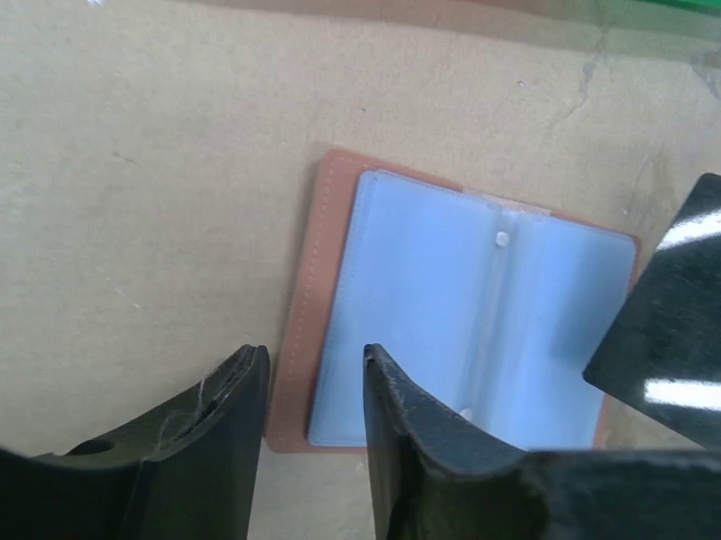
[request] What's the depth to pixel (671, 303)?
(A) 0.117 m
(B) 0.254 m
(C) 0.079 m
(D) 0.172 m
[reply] D
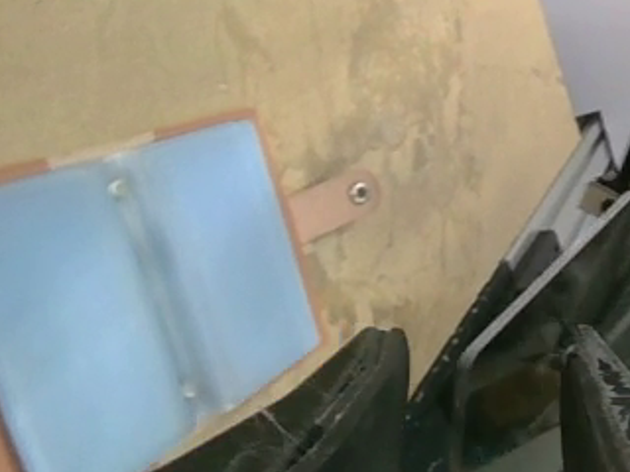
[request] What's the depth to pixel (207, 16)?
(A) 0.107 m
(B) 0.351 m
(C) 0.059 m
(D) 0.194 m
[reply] B
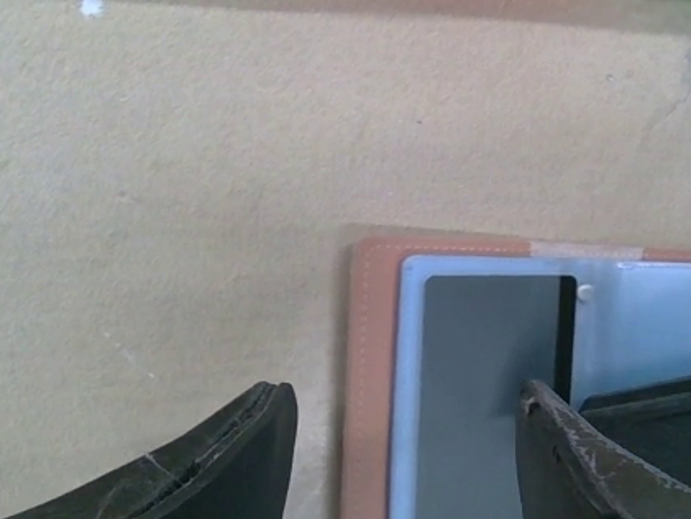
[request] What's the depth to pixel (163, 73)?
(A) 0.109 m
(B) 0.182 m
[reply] B
